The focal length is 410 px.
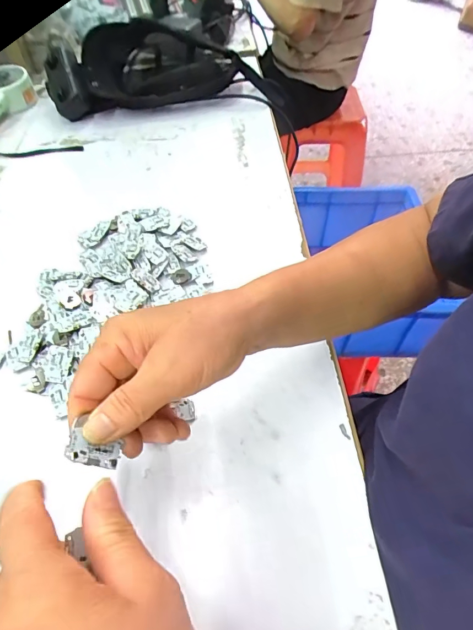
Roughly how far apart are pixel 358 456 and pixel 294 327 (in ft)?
0.362

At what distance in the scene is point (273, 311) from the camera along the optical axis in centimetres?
25.4

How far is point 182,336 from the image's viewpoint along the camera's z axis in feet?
0.717

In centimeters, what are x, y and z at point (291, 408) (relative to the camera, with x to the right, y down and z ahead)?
(4.4, 7.4, 32.5)

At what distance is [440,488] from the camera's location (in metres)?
0.203

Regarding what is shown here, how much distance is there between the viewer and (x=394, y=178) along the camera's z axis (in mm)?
1993

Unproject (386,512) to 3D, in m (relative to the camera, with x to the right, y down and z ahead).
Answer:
(0.090, 0.119, 0.246)

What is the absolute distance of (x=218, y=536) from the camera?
269mm

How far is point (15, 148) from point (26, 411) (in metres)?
0.415

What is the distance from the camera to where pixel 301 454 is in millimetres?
302

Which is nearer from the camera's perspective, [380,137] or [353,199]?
[353,199]

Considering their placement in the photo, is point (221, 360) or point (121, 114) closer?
point (221, 360)

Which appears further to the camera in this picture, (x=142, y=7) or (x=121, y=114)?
(x=142, y=7)

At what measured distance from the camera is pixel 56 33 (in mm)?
717

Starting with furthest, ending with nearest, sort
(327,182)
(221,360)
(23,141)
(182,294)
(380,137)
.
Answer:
(380,137) → (327,182) → (23,141) → (182,294) → (221,360)

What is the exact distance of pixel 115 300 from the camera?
1.217 feet

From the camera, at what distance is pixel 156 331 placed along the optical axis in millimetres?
222

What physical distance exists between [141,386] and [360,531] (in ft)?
0.575

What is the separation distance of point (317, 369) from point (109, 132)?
459 mm

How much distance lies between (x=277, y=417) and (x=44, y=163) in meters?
0.470

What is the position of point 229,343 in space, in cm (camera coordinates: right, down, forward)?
(-0.4, 1.6, 22.7)

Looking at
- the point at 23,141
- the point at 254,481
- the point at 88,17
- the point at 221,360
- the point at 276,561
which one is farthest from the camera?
the point at 88,17

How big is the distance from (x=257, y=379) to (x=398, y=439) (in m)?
0.127
